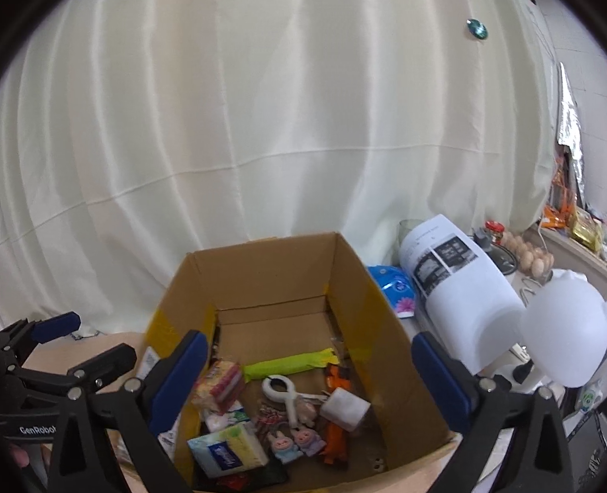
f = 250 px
1. In this picture, how far from the camera is the spot at (345,65)? (in cm)
31.0 cm
2. The spot at (394,372) — depth? (in cm)
19.2 cm
3. Depth to the spot at (197,454), please. (in cm)
16.6 cm
4. How much distance separates the camera from the spot at (406,231)? (in cm)
46.8 cm
